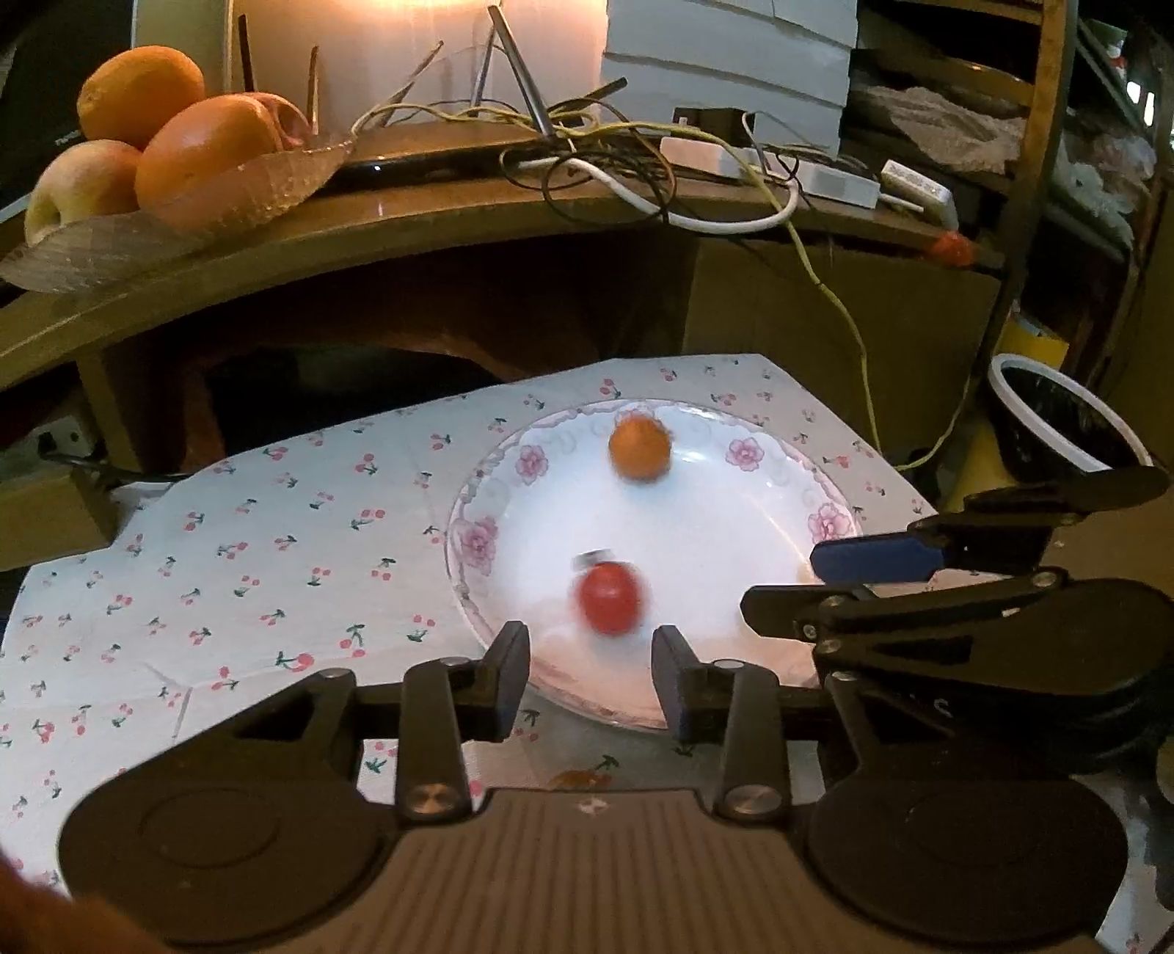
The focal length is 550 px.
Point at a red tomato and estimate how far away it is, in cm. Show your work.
Location: (609, 591)
Opposite edges: (608, 561), (608, 635)
Apparent size = 635 - 561 = 74 px
Real size ~ 2.8 cm
Distance = focal length * real size / apparent size = 550 * 2.8 / 74 = 20.8 cm
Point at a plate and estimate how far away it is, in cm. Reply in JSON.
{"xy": [739, 511], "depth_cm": 26.3}
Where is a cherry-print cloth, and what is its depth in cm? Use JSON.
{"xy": [295, 558], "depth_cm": 23.9}
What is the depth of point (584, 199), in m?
0.28
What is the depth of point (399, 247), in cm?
25.1
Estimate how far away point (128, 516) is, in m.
0.24
